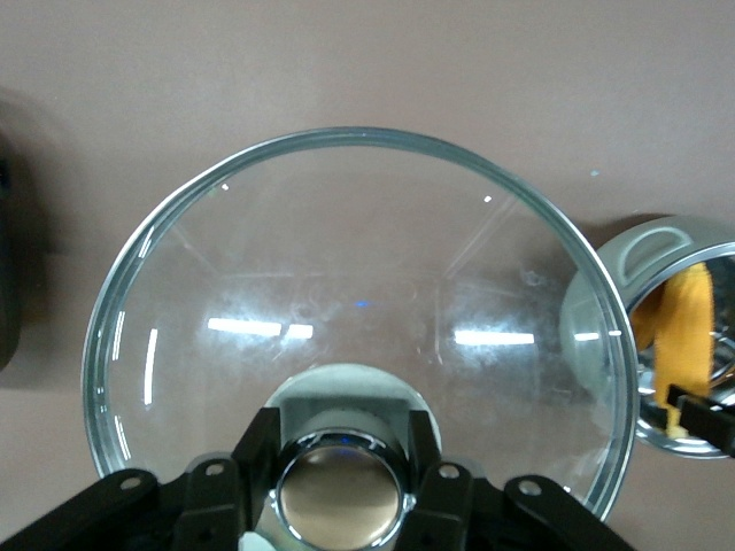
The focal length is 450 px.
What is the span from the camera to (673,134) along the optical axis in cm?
49.9

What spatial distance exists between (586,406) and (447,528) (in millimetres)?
152

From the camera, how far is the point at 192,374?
223 millimetres

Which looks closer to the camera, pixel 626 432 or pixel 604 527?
pixel 604 527

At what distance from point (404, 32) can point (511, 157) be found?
0.183 meters

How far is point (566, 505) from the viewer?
101 mm

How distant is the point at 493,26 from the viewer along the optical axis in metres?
0.478

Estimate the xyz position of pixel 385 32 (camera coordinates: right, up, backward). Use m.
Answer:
(0.016, 0.272, -0.486)

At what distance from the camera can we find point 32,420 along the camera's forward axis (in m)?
0.661

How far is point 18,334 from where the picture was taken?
0.585 metres

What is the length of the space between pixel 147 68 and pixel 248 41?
4.87 inches

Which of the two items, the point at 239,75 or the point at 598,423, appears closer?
the point at 598,423

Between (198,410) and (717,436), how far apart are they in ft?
1.477

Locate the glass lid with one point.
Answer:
[356, 277]

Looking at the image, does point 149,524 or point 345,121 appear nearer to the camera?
point 149,524

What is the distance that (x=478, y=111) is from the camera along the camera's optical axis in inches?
19.86

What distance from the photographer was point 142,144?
0.535 metres

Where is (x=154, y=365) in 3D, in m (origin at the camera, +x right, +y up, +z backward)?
(-0.103, -0.040, -0.210)
